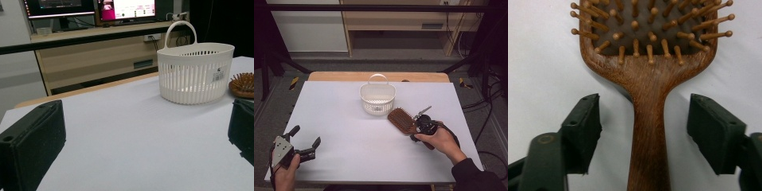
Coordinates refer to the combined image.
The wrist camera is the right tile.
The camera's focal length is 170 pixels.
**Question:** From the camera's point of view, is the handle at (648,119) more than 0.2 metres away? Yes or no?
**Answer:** No

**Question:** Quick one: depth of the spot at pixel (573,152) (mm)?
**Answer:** 67 millimetres

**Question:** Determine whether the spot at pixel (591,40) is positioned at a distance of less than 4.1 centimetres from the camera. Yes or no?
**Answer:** No

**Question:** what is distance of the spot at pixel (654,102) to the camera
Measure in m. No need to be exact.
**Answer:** 0.09 metres

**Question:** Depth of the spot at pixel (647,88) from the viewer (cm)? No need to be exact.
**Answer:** 9 centimetres

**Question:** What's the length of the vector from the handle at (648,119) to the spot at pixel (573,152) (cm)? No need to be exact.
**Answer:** 4 centimetres

